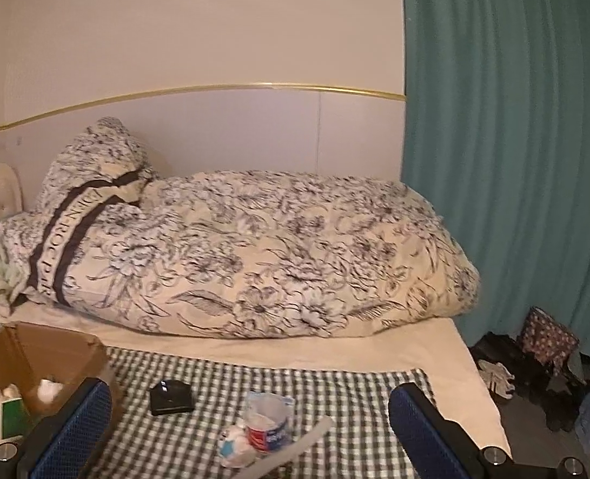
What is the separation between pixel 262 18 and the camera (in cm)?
112.5

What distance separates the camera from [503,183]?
1.264m

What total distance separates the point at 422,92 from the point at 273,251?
0.964m

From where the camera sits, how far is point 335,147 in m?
1.270

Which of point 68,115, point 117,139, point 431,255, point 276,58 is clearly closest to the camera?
point 431,255

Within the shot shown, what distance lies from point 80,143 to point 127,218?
48.0 cm

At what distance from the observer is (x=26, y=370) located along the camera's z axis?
16.78 inches

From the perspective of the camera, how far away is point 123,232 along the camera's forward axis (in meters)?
0.685

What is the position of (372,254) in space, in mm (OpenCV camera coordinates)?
(175, 30, 741)

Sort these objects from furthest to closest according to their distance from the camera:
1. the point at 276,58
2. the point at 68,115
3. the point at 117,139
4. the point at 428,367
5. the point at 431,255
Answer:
the point at 68,115 → the point at 276,58 → the point at 117,139 → the point at 431,255 → the point at 428,367

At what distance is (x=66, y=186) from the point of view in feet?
2.486

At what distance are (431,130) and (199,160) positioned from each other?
0.962m

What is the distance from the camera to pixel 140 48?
3.895 ft

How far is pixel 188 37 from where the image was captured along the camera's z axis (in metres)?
1.168

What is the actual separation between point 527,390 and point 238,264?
5.112ft

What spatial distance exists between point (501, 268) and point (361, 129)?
0.930m

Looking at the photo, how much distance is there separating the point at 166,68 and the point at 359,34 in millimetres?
791

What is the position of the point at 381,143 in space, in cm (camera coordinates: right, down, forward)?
(34.2, -37.9, 124.5)

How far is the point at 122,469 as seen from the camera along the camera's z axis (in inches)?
13.29

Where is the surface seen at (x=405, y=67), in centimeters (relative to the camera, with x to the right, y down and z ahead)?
(44.7, -68.5, 114.4)

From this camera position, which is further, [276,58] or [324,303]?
[276,58]

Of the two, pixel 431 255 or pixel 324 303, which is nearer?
pixel 324 303

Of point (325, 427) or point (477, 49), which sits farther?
point (477, 49)
